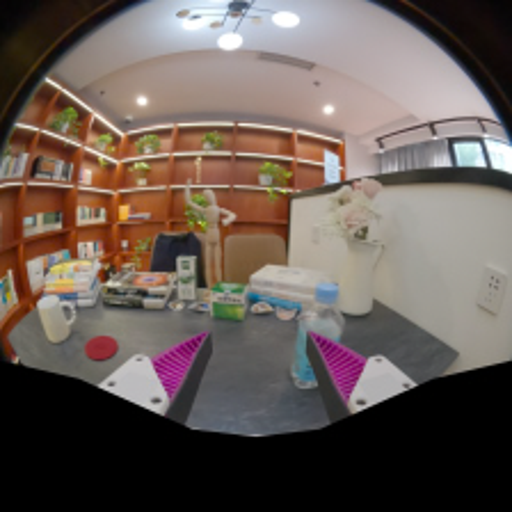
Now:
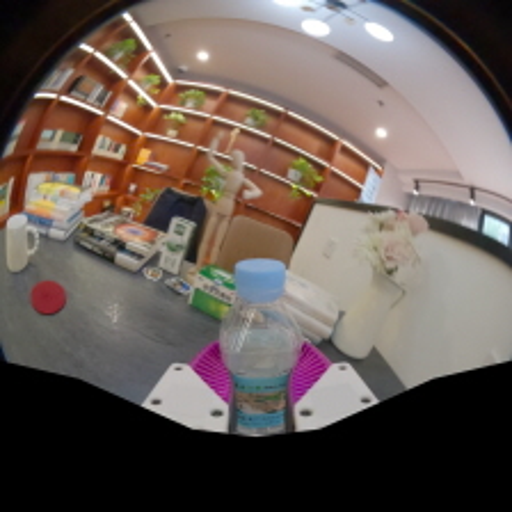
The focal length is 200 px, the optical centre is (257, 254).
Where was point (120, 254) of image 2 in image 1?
[146, 300]
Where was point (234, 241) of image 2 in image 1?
[232, 258]
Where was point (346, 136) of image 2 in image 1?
[299, 125]
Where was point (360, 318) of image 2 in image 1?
[349, 281]
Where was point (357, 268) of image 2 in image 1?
[342, 242]
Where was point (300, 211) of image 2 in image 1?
[283, 209]
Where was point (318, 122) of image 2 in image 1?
[269, 122]
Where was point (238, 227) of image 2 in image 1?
[232, 245]
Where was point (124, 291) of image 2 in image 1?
[160, 324]
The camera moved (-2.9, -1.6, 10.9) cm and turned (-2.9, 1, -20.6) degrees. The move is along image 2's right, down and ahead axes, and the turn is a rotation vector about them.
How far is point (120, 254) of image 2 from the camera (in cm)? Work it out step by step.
In image 1: (146, 300)
Lens distortion: too large to triangulate
Depth by eye ≈ 36.7 cm
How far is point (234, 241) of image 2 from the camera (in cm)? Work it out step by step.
In image 1: (232, 258)
Lens distortion: small
Without the rotation = (232, 258) rotated by (2.9, -1, 20.6) degrees = (230, 238)
Disparity in x = 230 - 234 = -4 px, too small to triangulate
Depth by eye ≈ 103.9 cm
